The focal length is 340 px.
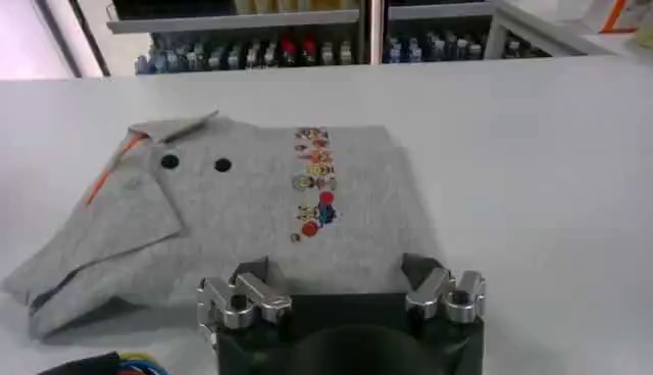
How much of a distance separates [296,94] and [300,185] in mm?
236

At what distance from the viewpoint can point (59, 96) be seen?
0.506m

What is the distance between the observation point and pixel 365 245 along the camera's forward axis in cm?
24.0

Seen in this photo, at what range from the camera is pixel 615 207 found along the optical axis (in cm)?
27.6

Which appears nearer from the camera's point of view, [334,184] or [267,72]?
[334,184]

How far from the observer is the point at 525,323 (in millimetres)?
203

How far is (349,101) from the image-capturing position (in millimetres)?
448

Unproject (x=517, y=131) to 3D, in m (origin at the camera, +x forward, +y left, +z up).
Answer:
(0.374, -0.209, 0.069)

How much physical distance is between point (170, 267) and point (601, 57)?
0.683 metres

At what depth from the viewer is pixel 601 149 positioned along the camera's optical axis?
0.341 m

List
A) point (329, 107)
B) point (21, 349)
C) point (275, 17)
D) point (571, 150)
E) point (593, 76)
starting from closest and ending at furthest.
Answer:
1. point (21, 349)
2. point (571, 150)
3. point (329, 107)
4. point (593, 76)
5. point (275, 17)

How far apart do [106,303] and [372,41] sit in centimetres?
109.9

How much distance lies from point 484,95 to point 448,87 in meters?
0.050

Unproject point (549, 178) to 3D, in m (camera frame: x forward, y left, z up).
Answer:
(0.308, -0.202, 0.014)

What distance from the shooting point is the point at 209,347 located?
19.8 cm

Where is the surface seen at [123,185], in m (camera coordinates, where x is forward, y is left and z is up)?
(0.257, 0.158, 0.006)

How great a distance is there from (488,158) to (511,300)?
0.165 metres

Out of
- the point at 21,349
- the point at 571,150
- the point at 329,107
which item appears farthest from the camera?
the point at 329,107

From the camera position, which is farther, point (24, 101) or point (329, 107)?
point (24, 101)

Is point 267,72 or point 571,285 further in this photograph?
point 267,72

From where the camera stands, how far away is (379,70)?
528 mm

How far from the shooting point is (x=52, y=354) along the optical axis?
201 millimetres

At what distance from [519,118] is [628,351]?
0.279 meters
